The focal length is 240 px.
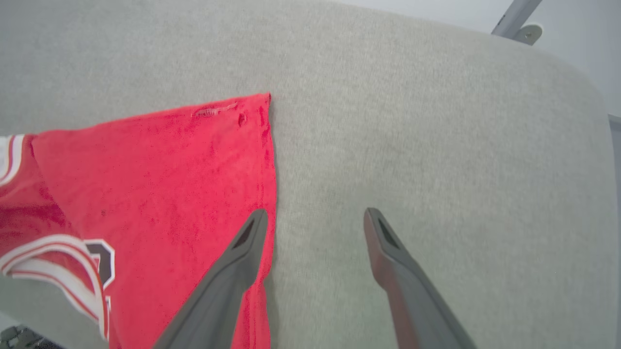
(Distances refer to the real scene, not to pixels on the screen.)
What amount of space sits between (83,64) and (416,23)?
0.438m

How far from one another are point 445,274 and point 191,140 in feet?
0.918

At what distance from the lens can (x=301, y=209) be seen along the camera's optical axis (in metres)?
0.234

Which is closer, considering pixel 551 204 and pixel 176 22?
pixel 551 204

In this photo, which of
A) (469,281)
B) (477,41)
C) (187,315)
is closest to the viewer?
(187,315)

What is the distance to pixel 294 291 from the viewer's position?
22.1 centimetres

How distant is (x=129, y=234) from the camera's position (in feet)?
0.742

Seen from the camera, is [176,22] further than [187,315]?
Yes

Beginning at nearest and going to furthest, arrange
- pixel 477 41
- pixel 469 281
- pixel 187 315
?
pixel 187 315, pixel 469 281, pixel 477 41

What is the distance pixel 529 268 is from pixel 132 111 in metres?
0.440

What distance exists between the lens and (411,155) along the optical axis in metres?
0.239

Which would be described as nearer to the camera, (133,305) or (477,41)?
(133,305)

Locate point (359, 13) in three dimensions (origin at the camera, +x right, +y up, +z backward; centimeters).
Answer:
(6.5, 20.5, -30.4)

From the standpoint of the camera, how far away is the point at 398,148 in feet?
0.794

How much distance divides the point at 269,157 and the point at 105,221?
17.4 cm

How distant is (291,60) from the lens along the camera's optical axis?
280 millimetres

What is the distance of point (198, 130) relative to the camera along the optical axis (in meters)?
0.256

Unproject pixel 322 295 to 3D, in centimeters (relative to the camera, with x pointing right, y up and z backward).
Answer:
(1.3, -11.3, -21.9)

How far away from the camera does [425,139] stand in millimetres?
244

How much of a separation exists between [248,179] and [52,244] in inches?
8.57

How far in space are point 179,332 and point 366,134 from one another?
22.5 centimetres

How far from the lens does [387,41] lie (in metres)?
0.286

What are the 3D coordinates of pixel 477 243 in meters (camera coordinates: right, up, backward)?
(0.154, -0.064, -0.215)
